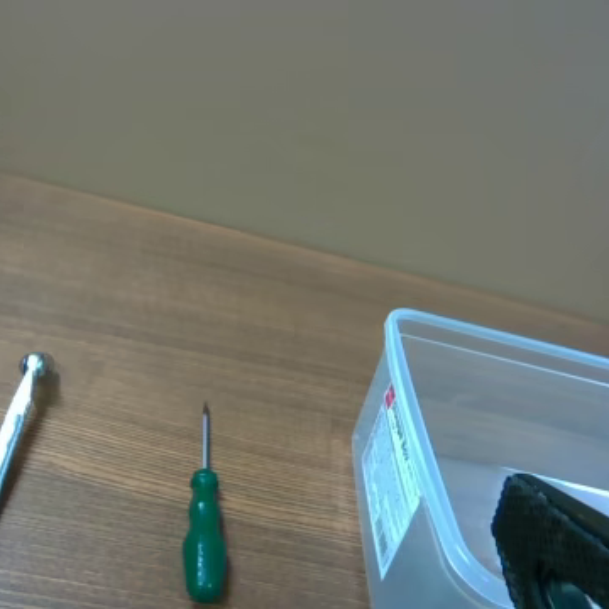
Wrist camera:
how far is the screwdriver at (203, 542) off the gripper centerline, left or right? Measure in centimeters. left by 2 cm
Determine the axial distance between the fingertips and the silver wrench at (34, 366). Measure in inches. approximately 8 in
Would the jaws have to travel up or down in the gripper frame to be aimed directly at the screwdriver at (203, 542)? down
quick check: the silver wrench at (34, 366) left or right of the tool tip left
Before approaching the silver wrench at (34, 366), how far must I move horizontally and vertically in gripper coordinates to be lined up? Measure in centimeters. left by 13 cm; down by 11 cm
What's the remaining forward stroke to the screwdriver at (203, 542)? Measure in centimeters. approximately 11 cm
